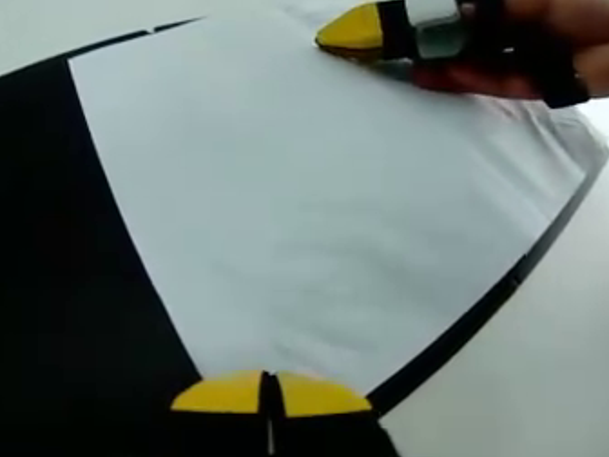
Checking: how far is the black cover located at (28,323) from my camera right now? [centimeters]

It's about 11.8 cm away.

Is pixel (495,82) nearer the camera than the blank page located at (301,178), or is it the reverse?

Closer: the blank page located at (301,178)

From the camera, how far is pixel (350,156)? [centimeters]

Maybe 19.6 cm.

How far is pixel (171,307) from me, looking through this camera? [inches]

It's roughly 5.3 in from the lens.

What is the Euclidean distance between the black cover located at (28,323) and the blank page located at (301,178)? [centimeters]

Roughly 13.9 cm.

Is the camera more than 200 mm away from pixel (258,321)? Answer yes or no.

No.

